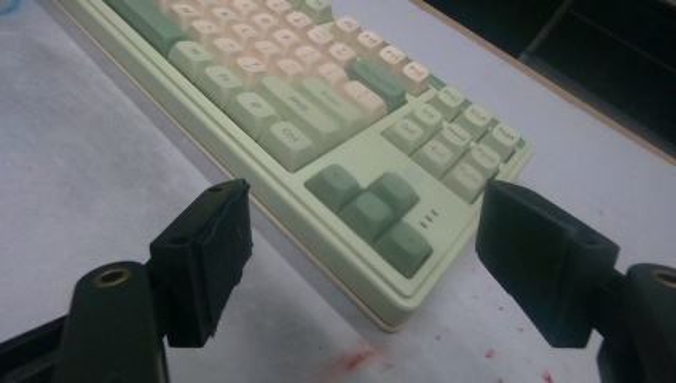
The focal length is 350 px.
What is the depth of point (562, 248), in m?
0.074
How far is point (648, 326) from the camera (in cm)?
5.6
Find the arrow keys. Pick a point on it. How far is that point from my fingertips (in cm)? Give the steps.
Where the fingertips would meet: at (364, 211), depth ~ 11.2 cm
Arrow keys: at (370, 211), depth ~ 13.9 cm
Ahead = object depth - fingertip depth = 13.9 - 11.2 = 2.7 cm
Right of the fingertips ~ 0.5 cm
Down from the fingertips ~ 0.2 cm
Straight-line distance = sqrt(ahead**2 + right**2 + down**2) = sqrt(2.7**2 + 0.5**2 + 0.2**2) = 2.8 cm
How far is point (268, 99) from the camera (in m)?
0.170
